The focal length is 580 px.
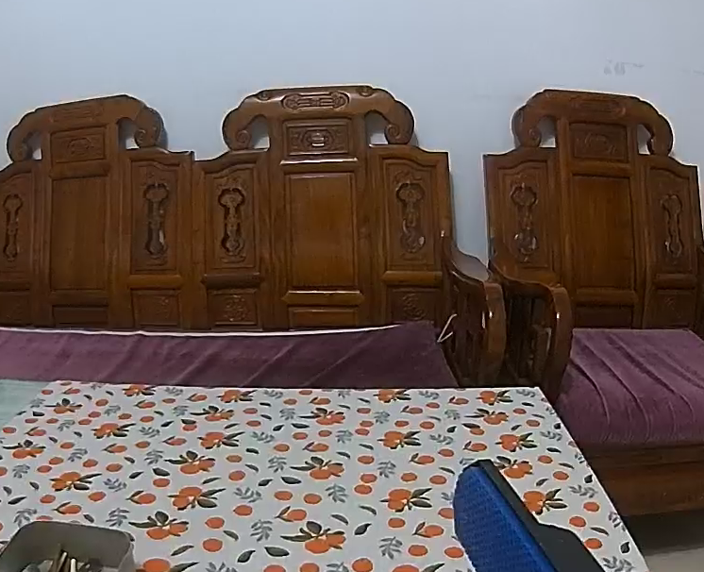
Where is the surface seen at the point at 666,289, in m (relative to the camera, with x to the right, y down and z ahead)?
(0.931, 0.001, 1.523)

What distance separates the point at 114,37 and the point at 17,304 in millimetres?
877

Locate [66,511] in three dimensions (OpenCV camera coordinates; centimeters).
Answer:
(-32.2, 26.5, 57.9)

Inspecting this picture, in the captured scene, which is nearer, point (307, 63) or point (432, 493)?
point (432, 493)

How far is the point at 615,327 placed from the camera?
154.6 centimetres

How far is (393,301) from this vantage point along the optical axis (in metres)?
1.551

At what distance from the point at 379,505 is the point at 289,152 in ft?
3.698

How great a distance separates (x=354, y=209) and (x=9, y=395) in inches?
39.22

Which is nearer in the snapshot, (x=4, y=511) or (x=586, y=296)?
(x=4, y=511)

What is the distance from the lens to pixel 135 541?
547 millimetres

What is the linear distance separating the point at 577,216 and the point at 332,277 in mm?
714

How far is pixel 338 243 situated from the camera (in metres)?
1.561

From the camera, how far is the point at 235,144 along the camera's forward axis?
1564 millimetres

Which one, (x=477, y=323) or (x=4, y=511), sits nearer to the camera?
(x=4, y=511)

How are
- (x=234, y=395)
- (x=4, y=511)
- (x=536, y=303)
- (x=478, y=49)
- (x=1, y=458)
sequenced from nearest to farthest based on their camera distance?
(x=4, y=511)
(x=1, y=458)
(x=234, y=395)
(x=536, y=303)
(x=478, y=49)

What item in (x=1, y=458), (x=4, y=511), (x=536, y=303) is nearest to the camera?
(x=4, y=511)

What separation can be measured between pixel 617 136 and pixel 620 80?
17.5 centimetres

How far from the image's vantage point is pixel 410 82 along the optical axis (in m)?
1.551

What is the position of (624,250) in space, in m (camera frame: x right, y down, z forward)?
(0.794, -0.104, 1.548)

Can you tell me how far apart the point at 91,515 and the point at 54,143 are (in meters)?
1.342

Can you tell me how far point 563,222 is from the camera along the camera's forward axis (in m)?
1.553

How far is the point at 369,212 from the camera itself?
5.122ft

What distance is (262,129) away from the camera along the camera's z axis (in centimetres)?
157.2
